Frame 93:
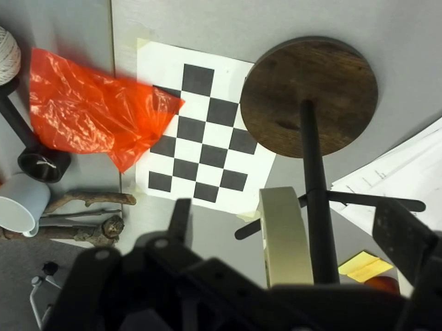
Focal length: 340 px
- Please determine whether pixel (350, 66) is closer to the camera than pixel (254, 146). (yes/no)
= Yes.
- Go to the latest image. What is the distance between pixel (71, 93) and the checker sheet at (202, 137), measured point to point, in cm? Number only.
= 18.8
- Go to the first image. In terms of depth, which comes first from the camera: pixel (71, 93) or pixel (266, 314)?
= pixel (266, 314)
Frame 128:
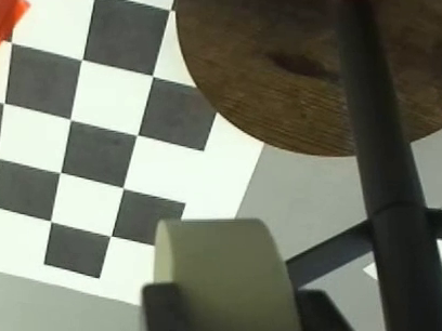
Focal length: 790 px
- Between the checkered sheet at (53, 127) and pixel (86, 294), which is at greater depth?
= pixel (86, 294)
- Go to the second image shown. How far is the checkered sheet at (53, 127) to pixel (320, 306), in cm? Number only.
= 32.9
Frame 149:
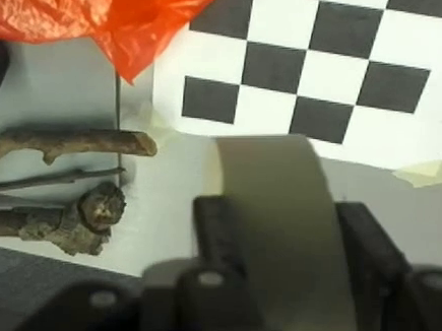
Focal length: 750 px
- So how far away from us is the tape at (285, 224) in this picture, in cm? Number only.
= 16.4
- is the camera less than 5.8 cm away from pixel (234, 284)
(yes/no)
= No.
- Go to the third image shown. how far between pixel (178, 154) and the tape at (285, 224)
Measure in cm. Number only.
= 43.1
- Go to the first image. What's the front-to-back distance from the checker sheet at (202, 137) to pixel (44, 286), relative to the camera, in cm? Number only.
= 181.5
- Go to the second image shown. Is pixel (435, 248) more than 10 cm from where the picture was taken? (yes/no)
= Yes.
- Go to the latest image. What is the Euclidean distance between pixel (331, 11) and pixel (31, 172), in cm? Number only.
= 29.0
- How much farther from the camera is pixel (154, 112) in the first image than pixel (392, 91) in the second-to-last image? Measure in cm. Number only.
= 13.9
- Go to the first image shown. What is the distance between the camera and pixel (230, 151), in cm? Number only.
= 51.0
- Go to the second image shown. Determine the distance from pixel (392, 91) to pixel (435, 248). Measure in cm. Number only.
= 9.9
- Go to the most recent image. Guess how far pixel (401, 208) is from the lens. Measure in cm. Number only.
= 59.7
